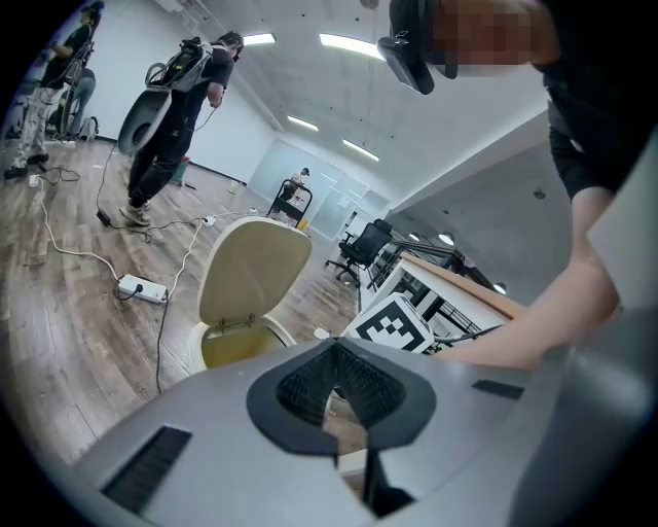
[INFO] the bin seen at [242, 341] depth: 314mm
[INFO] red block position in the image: not found
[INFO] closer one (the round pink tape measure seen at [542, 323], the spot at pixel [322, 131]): can't see any round pink tape measure
